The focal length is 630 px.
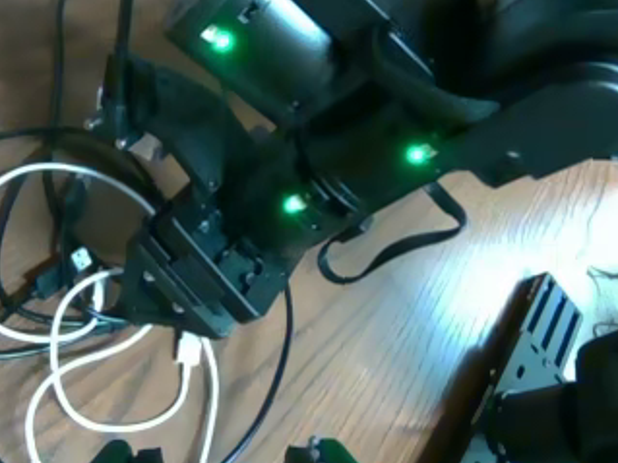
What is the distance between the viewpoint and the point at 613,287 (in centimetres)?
270.7

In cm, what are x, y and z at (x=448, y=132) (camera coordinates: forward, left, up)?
(22.3, -4.6, 3.3)

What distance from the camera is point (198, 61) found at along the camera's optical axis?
21.5cm

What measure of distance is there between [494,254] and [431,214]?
0.289 ft

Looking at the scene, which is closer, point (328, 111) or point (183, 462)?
point (328, 111)

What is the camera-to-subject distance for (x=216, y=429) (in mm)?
376

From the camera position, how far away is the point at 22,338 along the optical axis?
320mm

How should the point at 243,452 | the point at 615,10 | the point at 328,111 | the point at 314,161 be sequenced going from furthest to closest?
the point at 243,452 → the point at 314,161 → the point at 328,111 → the point at 615,10

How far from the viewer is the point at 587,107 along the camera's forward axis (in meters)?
0.195

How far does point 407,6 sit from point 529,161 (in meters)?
0.065

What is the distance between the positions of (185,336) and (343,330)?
0.137 metres

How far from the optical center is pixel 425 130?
0.756 ft

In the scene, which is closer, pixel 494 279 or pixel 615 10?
pixel 615 10

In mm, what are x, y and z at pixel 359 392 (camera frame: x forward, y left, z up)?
(460, -35, -116)

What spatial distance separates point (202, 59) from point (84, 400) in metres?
0.211

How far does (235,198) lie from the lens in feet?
0.946

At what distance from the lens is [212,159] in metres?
0.299

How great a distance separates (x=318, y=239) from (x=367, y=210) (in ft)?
0.097

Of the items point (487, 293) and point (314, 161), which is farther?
point (487, 293)

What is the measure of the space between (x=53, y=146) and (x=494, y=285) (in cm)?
42.4

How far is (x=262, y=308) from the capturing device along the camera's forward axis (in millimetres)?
293

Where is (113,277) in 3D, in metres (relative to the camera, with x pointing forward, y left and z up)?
(0.369, 0.119, -0.028)

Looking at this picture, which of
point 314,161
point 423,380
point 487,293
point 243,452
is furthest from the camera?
point 487,293
